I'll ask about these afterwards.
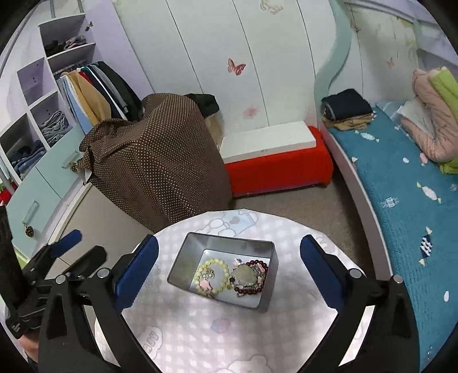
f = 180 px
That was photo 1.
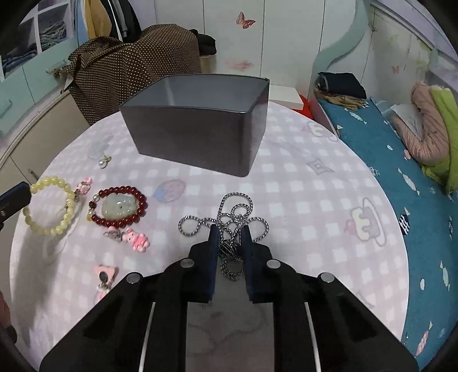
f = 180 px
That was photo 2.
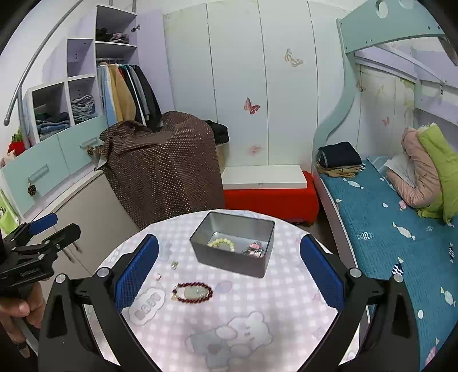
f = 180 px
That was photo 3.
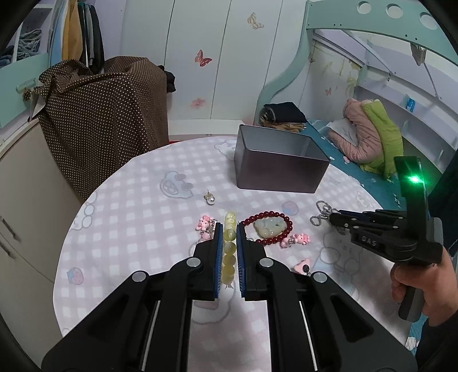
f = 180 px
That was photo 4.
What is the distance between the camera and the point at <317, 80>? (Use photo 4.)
about 128.2 cm
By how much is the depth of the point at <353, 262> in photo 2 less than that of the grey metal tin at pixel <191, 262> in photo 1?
17.3 cm
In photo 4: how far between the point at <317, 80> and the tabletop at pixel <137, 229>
about 175.6 cm
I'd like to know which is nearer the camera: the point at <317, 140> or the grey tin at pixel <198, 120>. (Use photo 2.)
the grey tin at pixel <198, 120>
